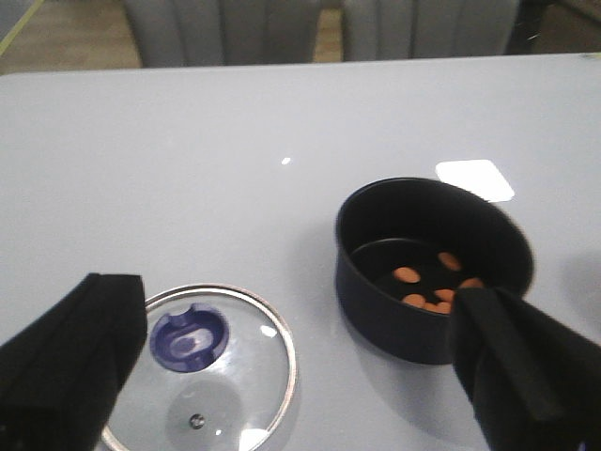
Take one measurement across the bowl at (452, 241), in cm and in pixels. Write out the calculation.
Physical span ~ 17.1 cm
Opposite edges: (351, 322), (485, 201)
Apparent span = sqrt((485 - 351)**2 + (322 - 201)**2) = 181 px
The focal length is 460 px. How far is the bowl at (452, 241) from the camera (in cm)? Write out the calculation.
Distance from the camera = focal length * physical span / apparent span = 460 * 17.1 / 181 = 43.5 cm
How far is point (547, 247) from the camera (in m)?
0.516
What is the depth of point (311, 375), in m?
0.399
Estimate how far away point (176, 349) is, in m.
0.358
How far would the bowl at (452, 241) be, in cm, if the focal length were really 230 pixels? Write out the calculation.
Distance from the camera = focal length * physical span / apparent span = 230 * 17.1 / 181 = 21.7 cm
